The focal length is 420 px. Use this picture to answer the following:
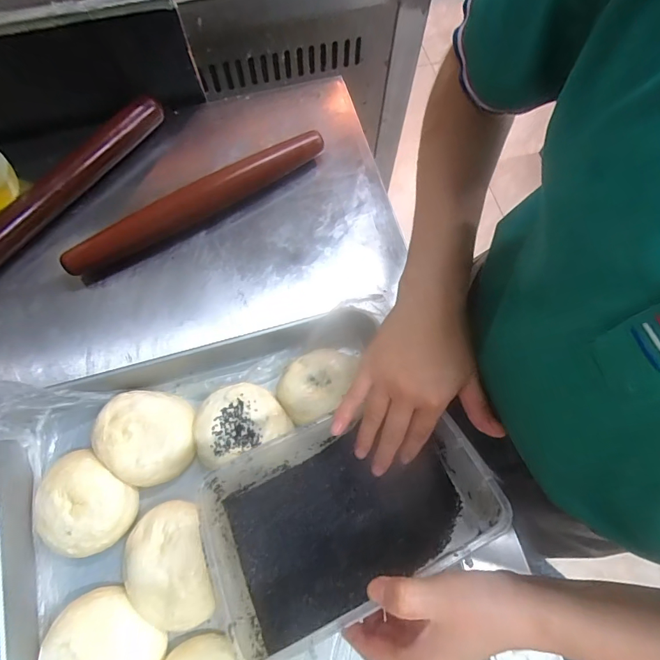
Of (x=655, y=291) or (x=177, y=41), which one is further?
(x=177, y=41)

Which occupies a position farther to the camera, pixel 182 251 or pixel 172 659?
pixel 182 251

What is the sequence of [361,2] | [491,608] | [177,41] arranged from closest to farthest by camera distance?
[491,608] → [177,41] → [361,2]

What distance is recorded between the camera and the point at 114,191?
0.600 meters

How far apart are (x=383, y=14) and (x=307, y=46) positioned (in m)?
0.126

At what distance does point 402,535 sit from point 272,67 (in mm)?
713

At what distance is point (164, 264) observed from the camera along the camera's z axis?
0.530m

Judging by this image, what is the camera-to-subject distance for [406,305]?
13.33 inches

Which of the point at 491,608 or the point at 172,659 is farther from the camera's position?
the point at 172,659

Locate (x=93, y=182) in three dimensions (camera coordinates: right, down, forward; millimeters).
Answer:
(-324, -201, 571)

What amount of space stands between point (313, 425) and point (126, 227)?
0.342 m

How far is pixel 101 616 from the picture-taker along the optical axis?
1.240 feet

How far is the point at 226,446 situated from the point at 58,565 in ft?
0.661

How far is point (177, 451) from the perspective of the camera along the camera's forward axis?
1.356 feet

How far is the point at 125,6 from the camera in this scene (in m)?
0.467

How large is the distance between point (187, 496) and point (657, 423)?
1.350ft

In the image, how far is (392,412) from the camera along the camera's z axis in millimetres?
340

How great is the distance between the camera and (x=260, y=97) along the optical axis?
59.7 centimetres

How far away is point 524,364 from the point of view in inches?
10.46

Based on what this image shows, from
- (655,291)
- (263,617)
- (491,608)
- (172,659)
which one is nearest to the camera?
(655,291)

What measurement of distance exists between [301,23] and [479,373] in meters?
0.600

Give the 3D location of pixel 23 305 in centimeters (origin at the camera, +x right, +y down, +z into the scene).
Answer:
(-37.3, -3.0, 50.8)

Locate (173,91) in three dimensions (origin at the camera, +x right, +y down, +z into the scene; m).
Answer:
(-0.221, -0.337, 0.590)
